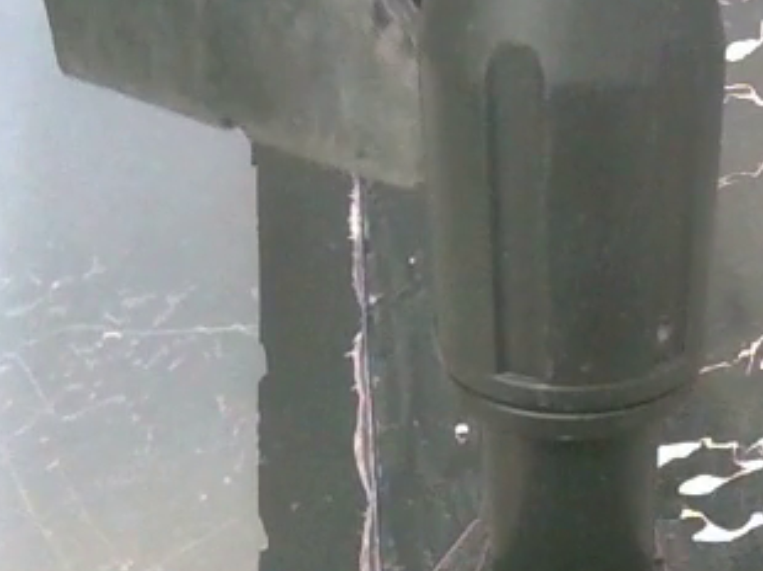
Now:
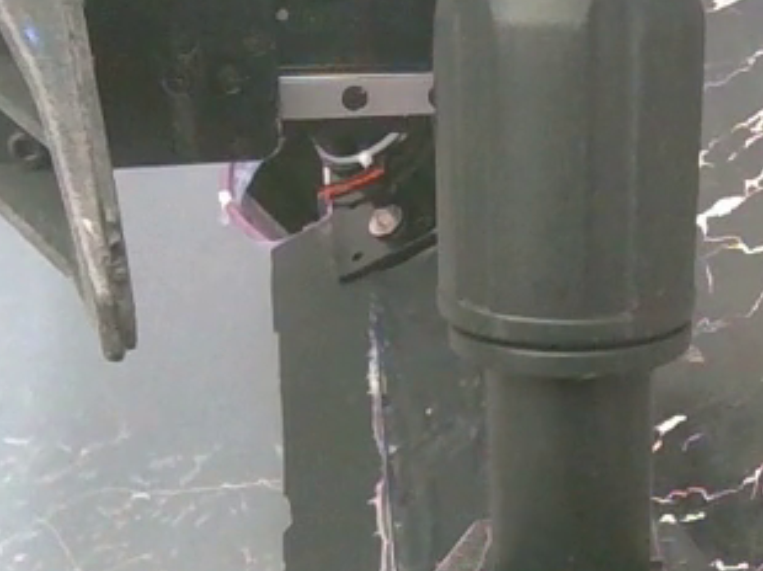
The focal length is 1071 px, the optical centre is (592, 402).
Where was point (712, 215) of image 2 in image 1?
[724, 59]
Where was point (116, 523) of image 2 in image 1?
[88, 362]
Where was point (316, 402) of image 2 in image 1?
[294, 244]
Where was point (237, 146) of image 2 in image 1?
moved
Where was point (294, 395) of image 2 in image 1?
[271, 235]
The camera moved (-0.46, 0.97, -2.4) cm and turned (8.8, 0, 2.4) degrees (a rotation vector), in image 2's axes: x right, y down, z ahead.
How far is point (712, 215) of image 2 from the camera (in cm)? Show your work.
Match in image 1: (724, 59)
Lens distortion: small
With the camera's turn undone = (724, 59) rotated by (-8.8, 0, -2.4) degrees = (709, 228)
Parallax in y = 228 - 215 = 13 px
Pixels from centre = 228 - 402 = -174 px
Depth = (focal length * move down - pixels from centre * move ahead) / parallax = (1071 * 0.97 - (-174) * (-2.4)) / 13 = (1038.87 - 417.6) / 13 = 621.27 / 13 = 47.8 cm
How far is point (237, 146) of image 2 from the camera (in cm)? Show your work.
Match in image 1: it moved, so can't triangulate
Depth ~ 23.2 cm
